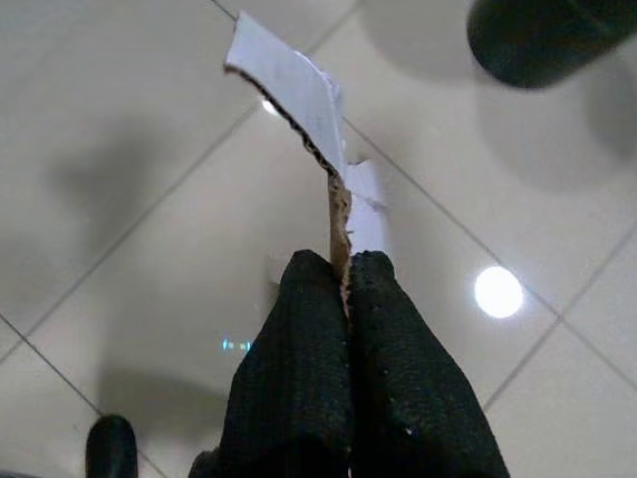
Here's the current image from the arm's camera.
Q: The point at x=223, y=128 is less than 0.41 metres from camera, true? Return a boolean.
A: false
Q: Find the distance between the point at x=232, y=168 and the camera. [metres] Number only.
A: 0.689
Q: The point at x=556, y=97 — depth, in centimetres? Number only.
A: 83.6
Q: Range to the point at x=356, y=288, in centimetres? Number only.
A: 7.8
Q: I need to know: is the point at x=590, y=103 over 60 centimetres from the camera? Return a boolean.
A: true
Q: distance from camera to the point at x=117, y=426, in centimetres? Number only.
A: 59.5
